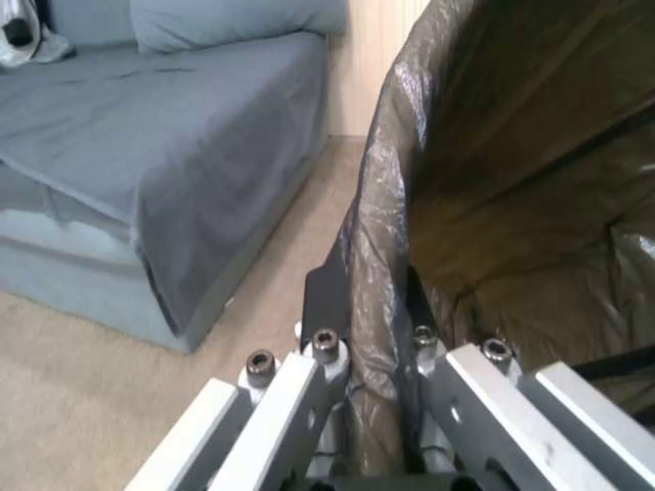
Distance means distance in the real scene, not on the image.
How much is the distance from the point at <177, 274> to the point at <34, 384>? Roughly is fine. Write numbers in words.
fifteen inches

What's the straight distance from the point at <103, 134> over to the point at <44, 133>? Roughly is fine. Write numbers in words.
six inches

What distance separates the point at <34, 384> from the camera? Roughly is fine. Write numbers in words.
twenty-four inches

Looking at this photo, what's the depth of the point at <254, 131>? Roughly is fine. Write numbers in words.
twenty-seven inches

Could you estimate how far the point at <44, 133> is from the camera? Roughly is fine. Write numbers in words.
twenty-five inches

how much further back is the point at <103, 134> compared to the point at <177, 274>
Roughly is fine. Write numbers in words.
three inches

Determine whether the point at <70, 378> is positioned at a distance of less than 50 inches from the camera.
yes

